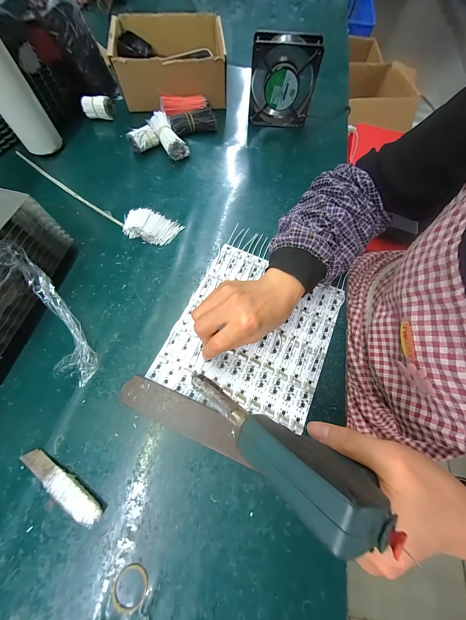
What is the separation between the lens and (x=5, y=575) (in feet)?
0.648

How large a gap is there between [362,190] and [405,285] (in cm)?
13.3

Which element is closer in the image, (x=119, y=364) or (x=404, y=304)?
(x=404, y=304)

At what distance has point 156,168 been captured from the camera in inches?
16.47

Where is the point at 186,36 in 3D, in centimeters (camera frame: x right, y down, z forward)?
(-10.9, -63.8, 50.1)

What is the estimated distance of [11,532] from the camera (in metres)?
0.208

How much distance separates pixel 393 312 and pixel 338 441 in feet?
0.590

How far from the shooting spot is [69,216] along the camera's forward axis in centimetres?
36.4

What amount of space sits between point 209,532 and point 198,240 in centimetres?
36.4

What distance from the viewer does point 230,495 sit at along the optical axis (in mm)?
225

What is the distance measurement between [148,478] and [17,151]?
2.015 ft

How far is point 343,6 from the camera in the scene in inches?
27.91

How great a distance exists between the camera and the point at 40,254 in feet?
0.971

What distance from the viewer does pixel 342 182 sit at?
11.01 inches

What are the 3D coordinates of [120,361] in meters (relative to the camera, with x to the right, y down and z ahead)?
(-0.145, 0.066, 0.276)

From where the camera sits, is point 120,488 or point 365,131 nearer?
point 120,488

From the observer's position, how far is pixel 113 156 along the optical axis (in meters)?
0.431

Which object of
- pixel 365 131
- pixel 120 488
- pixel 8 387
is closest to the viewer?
pixel 120 488

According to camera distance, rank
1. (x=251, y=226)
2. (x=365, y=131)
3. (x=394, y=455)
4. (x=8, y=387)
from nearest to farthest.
(x=394, y=455) < (x=8, y=387) < (x=251, y=226) < (x=365, y=131)

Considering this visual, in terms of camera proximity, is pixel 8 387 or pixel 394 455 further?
pixel 8 387

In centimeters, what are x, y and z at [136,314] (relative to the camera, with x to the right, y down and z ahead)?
(-13.5, 0.7, 30.0)

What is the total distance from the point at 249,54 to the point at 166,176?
0.737 m

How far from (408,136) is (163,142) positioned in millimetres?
395
